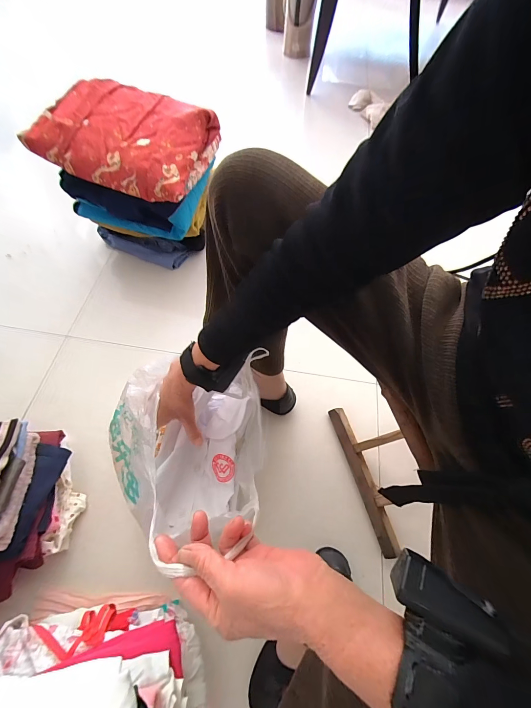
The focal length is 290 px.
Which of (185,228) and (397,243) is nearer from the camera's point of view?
(397,243)

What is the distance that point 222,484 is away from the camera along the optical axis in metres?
0.506

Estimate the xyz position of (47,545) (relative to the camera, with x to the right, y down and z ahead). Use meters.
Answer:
(-0.374, 0.329, 0.491)

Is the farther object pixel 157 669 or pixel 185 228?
pixel 185 228

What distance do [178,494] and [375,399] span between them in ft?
1.545

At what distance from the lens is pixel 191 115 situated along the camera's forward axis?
0.652 metres

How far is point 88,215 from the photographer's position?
2.522 ft

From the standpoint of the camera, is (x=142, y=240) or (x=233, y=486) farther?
(x=142, y=240)

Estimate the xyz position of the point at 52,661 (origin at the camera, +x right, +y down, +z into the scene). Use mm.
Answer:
(-278, 401, 374)

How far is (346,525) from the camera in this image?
56.5 cm

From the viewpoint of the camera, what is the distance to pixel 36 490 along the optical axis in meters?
0.489

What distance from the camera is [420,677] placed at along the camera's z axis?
17.0cm

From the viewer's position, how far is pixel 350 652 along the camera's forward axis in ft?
0.607

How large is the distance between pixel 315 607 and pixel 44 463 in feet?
1.758

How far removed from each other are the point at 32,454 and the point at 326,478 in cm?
55.3

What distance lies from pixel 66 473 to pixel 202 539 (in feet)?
1.488

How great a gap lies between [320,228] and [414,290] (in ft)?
0.575

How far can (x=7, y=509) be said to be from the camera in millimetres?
428

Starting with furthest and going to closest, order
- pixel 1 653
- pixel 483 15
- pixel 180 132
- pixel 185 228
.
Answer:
pixel 185 228 > pixel 180 132 > pixel 1 653 > pixel 483 15

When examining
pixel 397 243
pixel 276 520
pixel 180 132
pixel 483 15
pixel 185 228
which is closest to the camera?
pixel 483 15

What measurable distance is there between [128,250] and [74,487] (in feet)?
2.125

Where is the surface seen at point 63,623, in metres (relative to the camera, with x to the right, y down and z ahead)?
(-0.285, 0.381, 0.405)

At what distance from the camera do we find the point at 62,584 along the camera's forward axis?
500mm
